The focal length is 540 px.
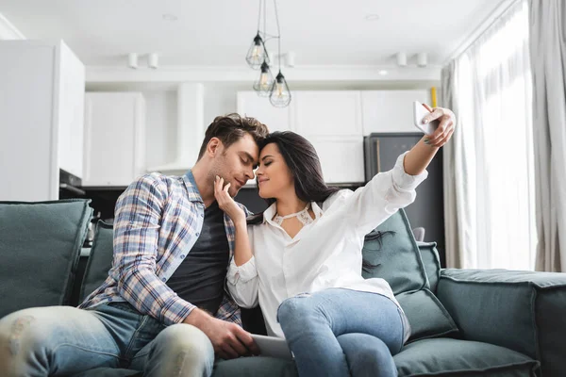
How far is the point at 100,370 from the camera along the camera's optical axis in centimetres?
124

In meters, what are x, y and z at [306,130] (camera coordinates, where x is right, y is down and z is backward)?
(0.25, -0.63, -5.79)

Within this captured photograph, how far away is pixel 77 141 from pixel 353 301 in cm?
406

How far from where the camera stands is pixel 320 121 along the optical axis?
229 inches

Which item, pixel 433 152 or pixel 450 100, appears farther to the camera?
pixel 450 100

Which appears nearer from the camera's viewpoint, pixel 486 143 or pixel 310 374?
pixel 310 374

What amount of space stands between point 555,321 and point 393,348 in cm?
40

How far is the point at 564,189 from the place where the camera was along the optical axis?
11.2 ft

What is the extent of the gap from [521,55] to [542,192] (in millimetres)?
1228

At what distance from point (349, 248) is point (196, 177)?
592 mm

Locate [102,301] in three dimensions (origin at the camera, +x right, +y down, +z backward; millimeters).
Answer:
(-506, 316, -1503)

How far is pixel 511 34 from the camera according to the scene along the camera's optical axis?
4.38 meters

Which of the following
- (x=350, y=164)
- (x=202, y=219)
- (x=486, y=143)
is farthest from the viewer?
(x=350, y=164)

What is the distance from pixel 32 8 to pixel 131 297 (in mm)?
3732

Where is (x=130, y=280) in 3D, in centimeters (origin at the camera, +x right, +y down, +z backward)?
(-42, 25, -148)

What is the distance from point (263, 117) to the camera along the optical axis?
5801 millimetres

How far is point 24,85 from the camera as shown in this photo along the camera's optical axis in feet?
14.1

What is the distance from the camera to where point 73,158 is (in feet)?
15.5

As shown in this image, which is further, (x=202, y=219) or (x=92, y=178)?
(x=92, y=178)

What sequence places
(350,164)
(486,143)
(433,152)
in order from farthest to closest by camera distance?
(350,164) > (486,143) > (433,152)

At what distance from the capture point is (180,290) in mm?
1605

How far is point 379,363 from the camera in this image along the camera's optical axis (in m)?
1.13

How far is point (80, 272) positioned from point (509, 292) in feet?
4.45
